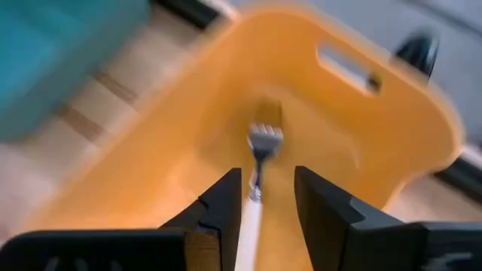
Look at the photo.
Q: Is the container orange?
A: Yes, the container is orange.
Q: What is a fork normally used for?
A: Eating or picking up food
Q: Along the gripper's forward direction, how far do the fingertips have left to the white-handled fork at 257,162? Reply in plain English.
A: The white-handled fork at 257,162: 7.9 centimetres.
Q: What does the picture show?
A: A blurry close-up of black gripper fingers over an orange container holding a utensil with a white handle and a dark grey head.
